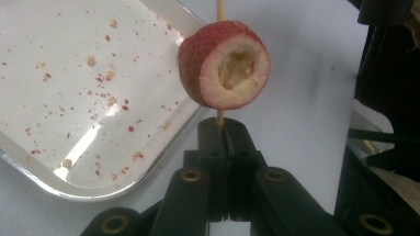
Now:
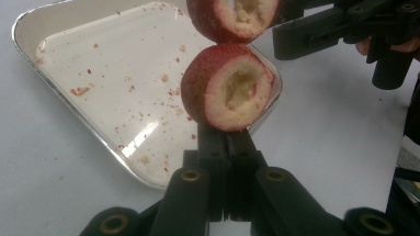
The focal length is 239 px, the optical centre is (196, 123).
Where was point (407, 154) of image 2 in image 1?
[356, 115]
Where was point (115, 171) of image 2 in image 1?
[29, 184]
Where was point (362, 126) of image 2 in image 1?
[316, 97]
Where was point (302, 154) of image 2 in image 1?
[257, 133]
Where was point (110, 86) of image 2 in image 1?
[15, 76]
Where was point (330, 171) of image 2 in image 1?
[287, 148]
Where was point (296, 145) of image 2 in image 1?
[251, 124]
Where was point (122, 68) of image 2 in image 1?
[32, 52]
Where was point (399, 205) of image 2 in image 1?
[352, 168]
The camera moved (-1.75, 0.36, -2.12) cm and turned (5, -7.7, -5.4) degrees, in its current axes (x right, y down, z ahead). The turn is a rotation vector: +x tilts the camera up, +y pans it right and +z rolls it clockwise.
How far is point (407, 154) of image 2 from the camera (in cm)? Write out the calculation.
Match in image 1: (356, 115)
Lens distortion: small
With the camera's turn undone = (356, 115) rotated by (-5, 7.7, 5.4) degrees = (407, 155)
Parallax in y = 155 − 154 = 1 px, too small to triangulate
Depth by eye ≈ 131.9 cm
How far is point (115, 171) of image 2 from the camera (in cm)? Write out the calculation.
Match in image 1: (29, 184)
Lens distortion: small
With the camera's turn undone = (29, 184) rotated by (-5, 7.7, 5.4) degrees = (64, 187)
Parallax in x = 64 − 115 = -51 px
Pixels from centre = 64 − 196 = -132 px
Depth = (focal length × move right − pixels from centre × move ahead) ÷ parallax = (239 × (-1.75) − (-132) × (-2.12)) ÷ (-51) = (-418.25 − 279.84) ÷ (-51) = -698.09 ÷ (-51) = 13.7 cm
